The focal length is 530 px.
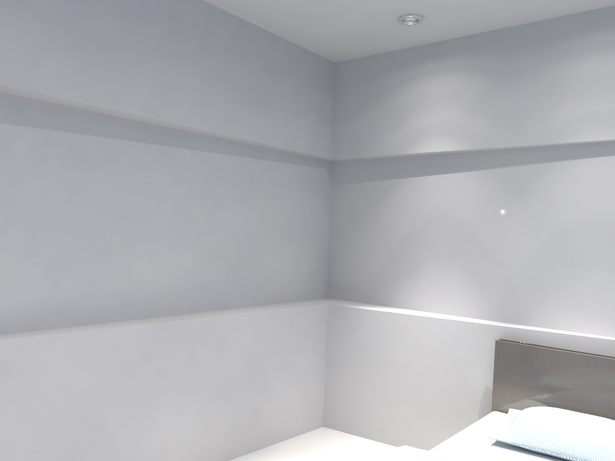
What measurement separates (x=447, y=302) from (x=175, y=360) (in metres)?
1.82

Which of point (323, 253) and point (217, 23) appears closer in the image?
point (217, 23)

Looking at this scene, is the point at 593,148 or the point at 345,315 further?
the point at 345,315

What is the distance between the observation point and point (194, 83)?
3.07 metres

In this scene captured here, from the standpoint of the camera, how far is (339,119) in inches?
162

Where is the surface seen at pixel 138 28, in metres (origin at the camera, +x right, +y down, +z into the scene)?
(-0.88, -1.05, 2.77)

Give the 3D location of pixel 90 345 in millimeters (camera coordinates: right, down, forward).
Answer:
(-1068, 566, 2620)

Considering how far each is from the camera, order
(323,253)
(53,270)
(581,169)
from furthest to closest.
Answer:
(323,253)
(581,169)
(53,270)

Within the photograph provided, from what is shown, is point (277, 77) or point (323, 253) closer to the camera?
point (277, 77)

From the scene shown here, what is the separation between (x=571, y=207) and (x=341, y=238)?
1.68 metres

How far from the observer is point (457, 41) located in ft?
11.6

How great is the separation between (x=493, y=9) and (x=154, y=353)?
8.94ft

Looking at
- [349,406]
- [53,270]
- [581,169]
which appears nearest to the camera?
[53,270]

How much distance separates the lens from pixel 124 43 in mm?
2712

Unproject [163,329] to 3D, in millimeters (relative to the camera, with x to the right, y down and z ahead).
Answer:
(-790, 541, 2915)

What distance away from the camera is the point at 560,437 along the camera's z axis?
244 cm

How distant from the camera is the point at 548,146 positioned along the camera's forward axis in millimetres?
3216

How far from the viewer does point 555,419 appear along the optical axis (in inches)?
100

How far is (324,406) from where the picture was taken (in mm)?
3912

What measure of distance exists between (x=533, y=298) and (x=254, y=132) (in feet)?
6.65

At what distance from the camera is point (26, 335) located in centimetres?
243

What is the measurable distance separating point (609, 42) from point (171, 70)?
2.44 m

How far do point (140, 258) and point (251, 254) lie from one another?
2.80 feet
